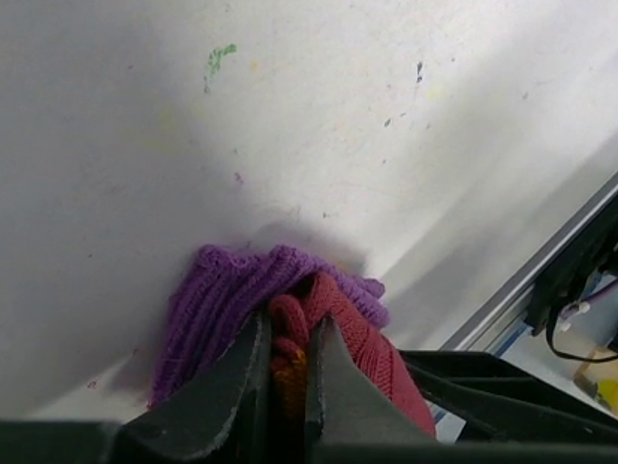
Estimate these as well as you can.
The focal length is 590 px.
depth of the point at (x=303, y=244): 0.168 m
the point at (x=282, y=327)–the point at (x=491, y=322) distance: 0.241 m
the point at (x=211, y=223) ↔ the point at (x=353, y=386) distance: 0.059 m
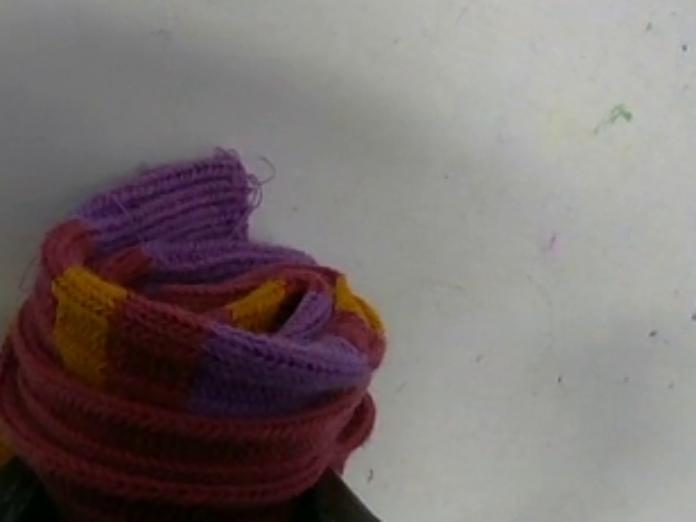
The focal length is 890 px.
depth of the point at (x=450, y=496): 0.217 m
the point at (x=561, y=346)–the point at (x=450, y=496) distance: 0.045 m
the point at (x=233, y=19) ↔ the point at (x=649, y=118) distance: 0.105 m
